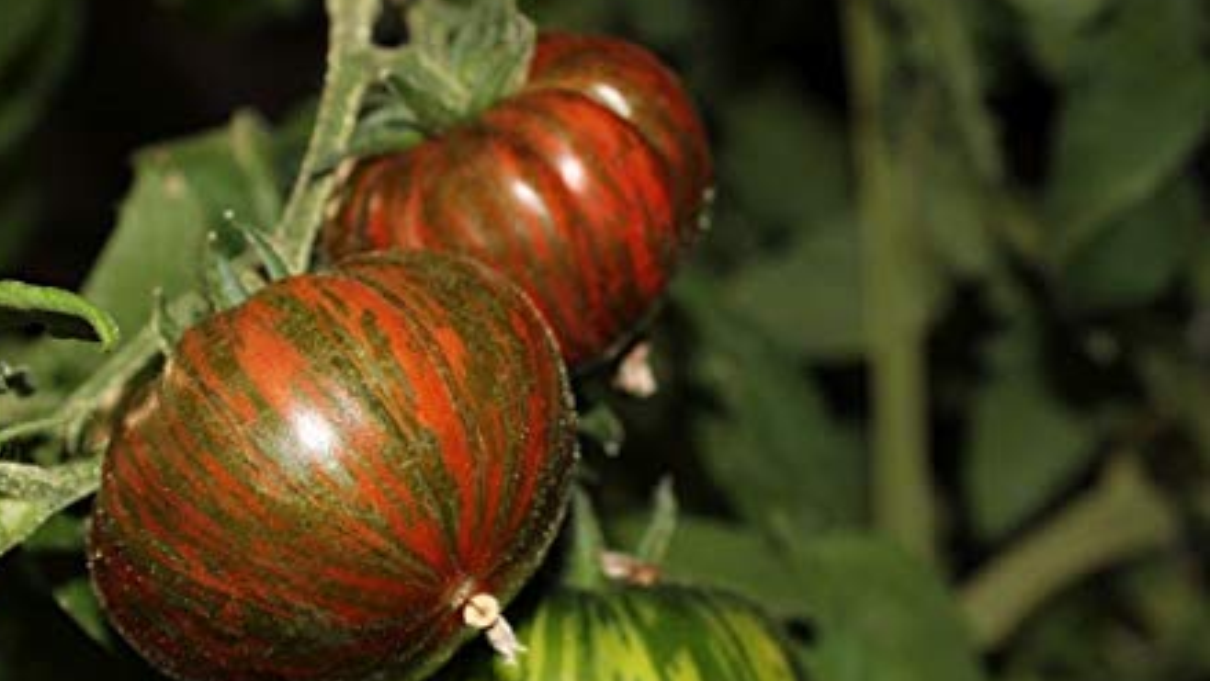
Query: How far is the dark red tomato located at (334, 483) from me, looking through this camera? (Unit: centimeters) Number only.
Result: 38.5
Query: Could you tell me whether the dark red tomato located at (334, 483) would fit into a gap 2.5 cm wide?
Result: No.
